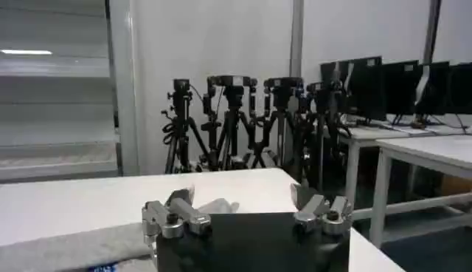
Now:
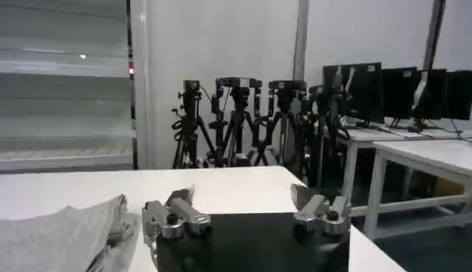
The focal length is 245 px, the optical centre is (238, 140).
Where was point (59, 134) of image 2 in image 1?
[43, 141]
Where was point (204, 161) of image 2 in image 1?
[197, 165]
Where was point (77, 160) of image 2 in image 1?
[58, 168]
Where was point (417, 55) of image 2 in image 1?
[416, 50]
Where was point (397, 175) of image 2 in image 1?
[401, 175]
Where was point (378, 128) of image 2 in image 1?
[380, 125]
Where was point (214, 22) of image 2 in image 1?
[205, 20]
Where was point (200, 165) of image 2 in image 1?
[193, 170]
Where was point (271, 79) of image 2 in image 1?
[266, 77]
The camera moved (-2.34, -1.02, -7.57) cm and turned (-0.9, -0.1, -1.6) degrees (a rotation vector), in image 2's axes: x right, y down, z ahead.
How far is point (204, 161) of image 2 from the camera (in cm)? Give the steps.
In image 1: (197, 165)
Lens distortion: small
Without the rotation = (197, 165) rotated by (0.9, 0.1, 1.6) degrees = (197, 160)
Shift in x = 197 - 204 = -7 px, too small to triangulate
Depth ~ 128.5 cm
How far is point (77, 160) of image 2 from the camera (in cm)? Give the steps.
In image 1: (58, 168)
Lens distortion: small
Without the rotation = (58, 168) rotated by (0.9, 0.1, 1.6) degrees = (58, 159)
Shift in x = 58 - 77 = -19 px
Pixels from centre = 58 - 238 = -180 px
Depth = (focal length * move right - pixels from centre * move ahead) / shift = (245 * (-2.34) - (-180) * (-7.57)) / (-19) = (-573.3 - 1362.6) / (-19) = -1935.9 / (-19) = 101.9 cm
